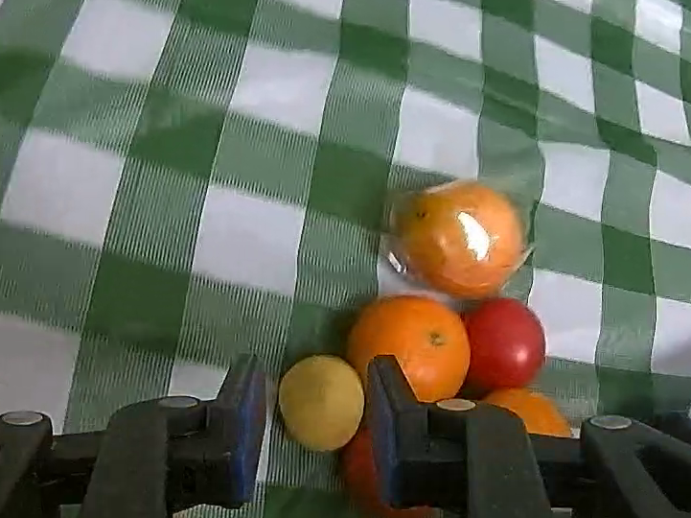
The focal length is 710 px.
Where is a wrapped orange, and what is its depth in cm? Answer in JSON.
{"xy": [461, 236], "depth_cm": 21.8}
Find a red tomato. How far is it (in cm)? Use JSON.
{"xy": [504, 343], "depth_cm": 22.1}
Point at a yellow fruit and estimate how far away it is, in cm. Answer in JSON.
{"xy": [322, 404], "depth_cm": 19.4}
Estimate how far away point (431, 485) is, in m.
0.093
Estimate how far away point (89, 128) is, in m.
0.216
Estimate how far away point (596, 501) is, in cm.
8.3
